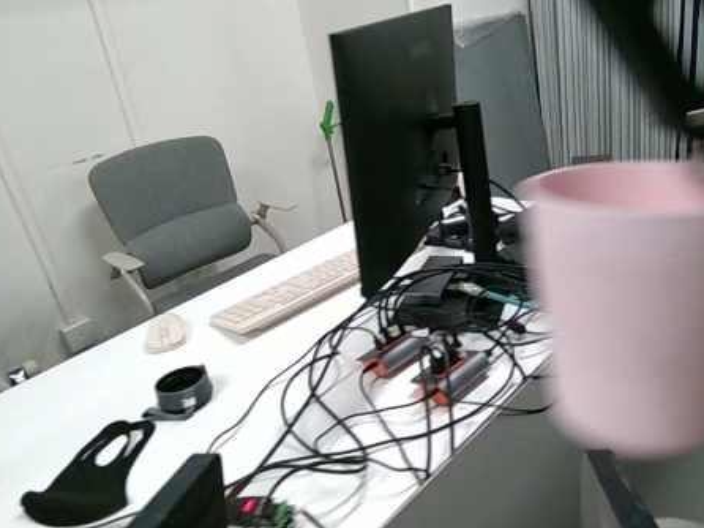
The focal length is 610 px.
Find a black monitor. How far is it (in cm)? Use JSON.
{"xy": [393, 139], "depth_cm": 80.0}
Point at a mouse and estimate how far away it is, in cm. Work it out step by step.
Position in the image: (166, 334)
Edge pixels: (147, 332), (187, 332)
Span in pixels = 187 − 147 = 40 px
Physical span ≈ 6.9 cm
Distance = focal length × physical span ÷ span in pixels = 610 × 6.9 ÷ 40 = 105.2 cm
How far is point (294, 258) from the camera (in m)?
1.31
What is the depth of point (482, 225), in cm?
98.3
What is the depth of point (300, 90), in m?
2.58
